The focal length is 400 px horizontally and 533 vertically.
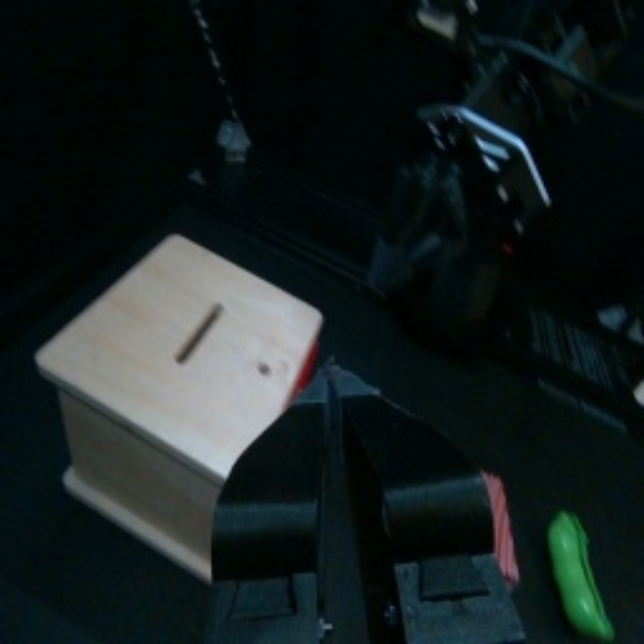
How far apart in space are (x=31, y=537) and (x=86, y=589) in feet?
0.17

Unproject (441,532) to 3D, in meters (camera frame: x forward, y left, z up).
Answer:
(0.071, -0.021, -0.028)

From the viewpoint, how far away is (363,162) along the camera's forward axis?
0.68 meters

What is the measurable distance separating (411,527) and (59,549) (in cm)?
29.8

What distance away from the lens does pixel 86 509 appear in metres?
0.29

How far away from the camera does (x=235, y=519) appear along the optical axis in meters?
0.07

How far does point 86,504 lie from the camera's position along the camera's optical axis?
29.4cm

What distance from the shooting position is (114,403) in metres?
0.24

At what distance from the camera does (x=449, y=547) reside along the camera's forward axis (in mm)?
71

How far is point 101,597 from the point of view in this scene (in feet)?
0.86

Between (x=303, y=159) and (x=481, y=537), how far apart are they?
2.277ft

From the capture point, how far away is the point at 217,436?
24.0 cm

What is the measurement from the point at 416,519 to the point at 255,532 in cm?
2.9

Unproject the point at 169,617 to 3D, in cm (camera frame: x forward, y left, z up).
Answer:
(26.5, 10.4, -14.9)

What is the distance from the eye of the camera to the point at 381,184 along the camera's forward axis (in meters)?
0.69

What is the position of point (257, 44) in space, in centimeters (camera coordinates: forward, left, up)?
(64.6, 10.8, 34.8)
